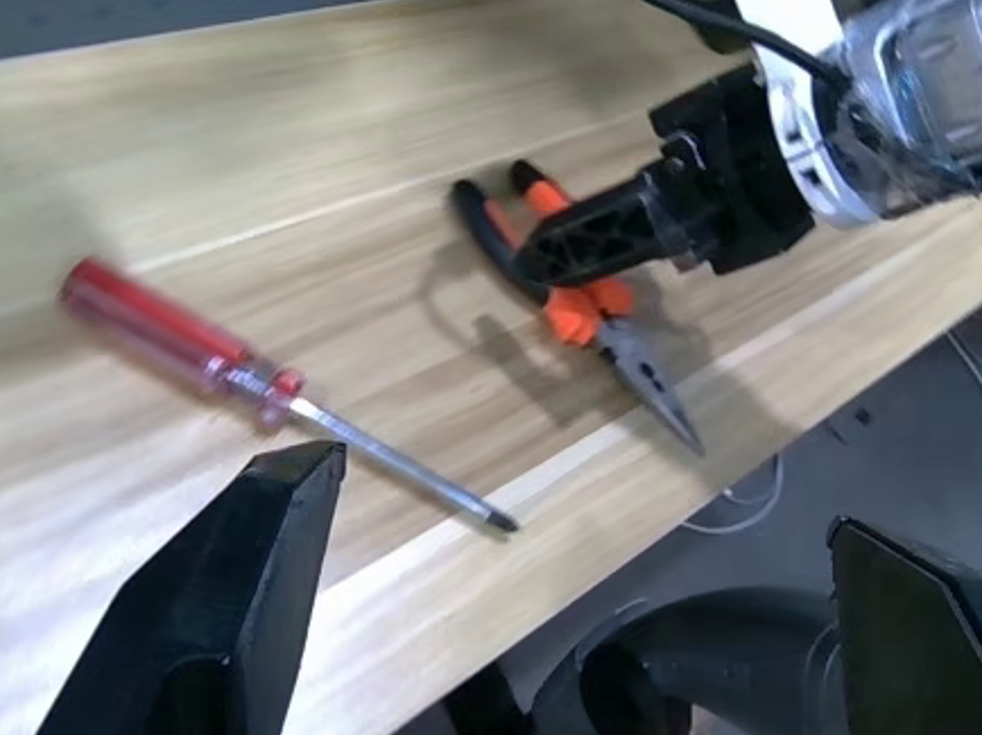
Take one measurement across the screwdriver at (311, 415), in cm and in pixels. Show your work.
True span ≈ 18.0 cm
Endpoints: (66, 279), (517, 529)
Span in pixels = √((517 - 66)² + (529 - 279)²) = 516 px
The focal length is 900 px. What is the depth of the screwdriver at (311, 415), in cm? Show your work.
Depth = focal length · true span / span in pixels = 900 · 18.0 / 516 = 31.4 cm
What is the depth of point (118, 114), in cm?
35.3
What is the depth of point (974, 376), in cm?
137.5
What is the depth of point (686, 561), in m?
1.055
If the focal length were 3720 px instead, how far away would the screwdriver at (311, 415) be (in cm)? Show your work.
Depth = focal length · true span / span in pixels = 3720 · 18.0 / 516 = 129.8 cm
